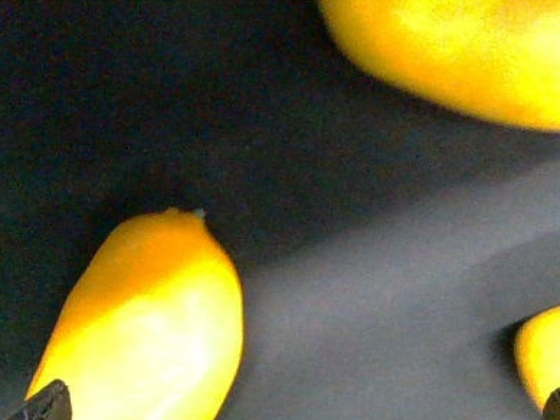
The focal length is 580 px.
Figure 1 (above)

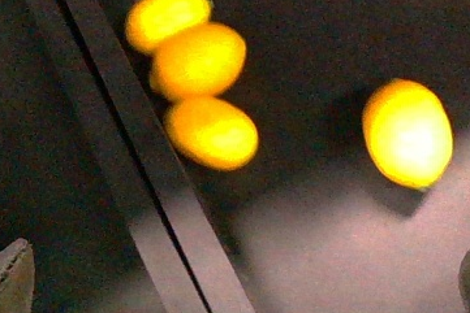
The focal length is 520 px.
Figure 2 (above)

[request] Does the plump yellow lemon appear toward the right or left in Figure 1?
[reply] Left
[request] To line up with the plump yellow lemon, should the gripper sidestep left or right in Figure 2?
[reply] Right
